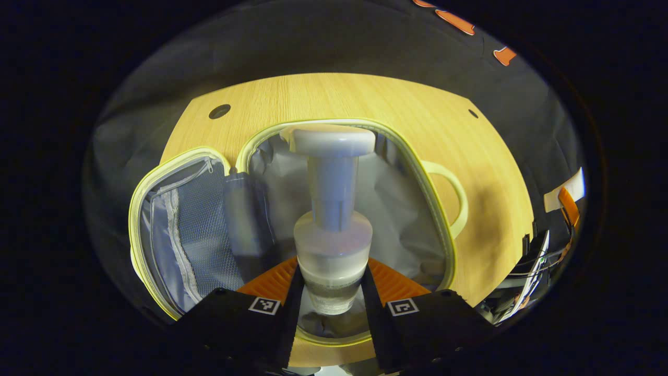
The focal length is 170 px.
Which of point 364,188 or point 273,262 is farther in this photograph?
point 364,188

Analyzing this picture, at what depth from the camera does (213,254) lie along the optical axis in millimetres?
156

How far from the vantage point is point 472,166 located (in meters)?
0.34

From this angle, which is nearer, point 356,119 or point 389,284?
point 389,284

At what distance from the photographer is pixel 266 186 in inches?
8.61

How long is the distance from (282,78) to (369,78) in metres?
0.26

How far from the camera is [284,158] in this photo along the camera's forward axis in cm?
23.9

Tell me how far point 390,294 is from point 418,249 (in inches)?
5.75

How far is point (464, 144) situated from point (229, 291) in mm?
580

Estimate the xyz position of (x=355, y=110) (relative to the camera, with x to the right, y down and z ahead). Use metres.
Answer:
(0.050, -0.205, 0.334)

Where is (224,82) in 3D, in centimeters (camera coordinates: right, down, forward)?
(-30.8, -35.0, 29.8)

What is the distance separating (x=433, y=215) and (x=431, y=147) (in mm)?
228

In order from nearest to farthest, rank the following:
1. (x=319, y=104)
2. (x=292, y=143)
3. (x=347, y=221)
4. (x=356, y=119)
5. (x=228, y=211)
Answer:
(x=292, y=143)
(x=347, y=221)
(x=228, y=211)
(x=356, y=119)
(x=319, y=104)

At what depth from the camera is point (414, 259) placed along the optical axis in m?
0.20

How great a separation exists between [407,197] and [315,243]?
0.18 m

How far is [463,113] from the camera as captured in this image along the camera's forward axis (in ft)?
1.42

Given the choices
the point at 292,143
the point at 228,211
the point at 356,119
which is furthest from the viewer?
the point at 356,119

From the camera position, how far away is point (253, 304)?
60 millimetres

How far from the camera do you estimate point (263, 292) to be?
80 millimetres

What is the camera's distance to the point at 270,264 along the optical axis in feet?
0.49

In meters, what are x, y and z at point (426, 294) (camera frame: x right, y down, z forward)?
(0.053, 0.068, 0.067)

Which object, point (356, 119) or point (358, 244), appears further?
point (356, 119)

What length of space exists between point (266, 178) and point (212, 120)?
0.25 metres
